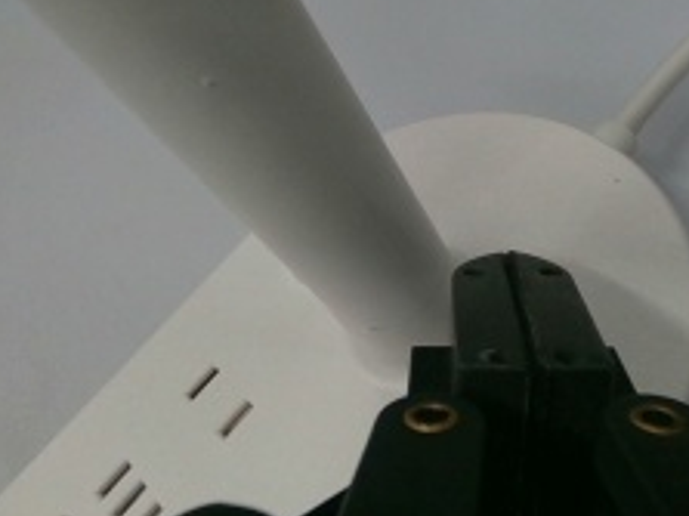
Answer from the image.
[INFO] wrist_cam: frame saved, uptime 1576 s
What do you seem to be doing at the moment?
My closed gripper is near a white post on a slotted base, but it isn't clear from this view what the task is.
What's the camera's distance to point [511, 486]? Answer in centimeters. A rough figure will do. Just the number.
7
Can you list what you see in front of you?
I see my black gripper, a thick white post, a white base with a rounded part and narrow slots, a white cord and a plain pale grey surface.
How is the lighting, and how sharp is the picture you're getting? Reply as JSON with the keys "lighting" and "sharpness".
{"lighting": "dim", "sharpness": "slightly soft"}
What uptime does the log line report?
1576 s
